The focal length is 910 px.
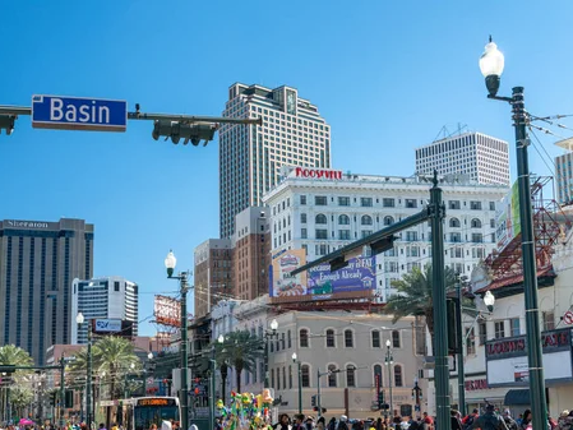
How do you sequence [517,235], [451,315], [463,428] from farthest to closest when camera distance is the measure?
[517,235] → [463,428] → [451,315]

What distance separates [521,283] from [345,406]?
30.4 meters

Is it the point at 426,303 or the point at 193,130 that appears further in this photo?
the point at 426,303

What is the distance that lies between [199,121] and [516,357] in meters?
36.7

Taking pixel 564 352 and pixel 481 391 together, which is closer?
pixel 564 352

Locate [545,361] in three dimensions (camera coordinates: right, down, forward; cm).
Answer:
(1316, 746, 4653)

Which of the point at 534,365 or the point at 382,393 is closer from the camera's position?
the point at 534,365

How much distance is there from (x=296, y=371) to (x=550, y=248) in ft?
103

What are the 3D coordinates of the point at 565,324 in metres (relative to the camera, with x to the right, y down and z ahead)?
(14.46, 5.68, 47.40)

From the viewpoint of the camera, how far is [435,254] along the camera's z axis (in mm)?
16666

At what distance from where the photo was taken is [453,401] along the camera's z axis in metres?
63.8

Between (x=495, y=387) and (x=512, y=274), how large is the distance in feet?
30.4

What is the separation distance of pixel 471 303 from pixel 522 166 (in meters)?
46.6

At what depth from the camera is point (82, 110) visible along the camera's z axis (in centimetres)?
1515

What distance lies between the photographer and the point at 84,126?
1513 centimetres

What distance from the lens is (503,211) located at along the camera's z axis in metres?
77.2

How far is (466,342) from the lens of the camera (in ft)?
197

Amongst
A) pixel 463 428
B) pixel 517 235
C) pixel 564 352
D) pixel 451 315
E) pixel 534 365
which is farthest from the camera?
pixel 517 235

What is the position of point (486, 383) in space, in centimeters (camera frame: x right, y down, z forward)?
(1186, 998, 5412)

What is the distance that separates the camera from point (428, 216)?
56.4ft

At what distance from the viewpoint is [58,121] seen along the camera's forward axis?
15.0 m

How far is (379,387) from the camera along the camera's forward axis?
75463 mm

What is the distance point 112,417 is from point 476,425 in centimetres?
6062
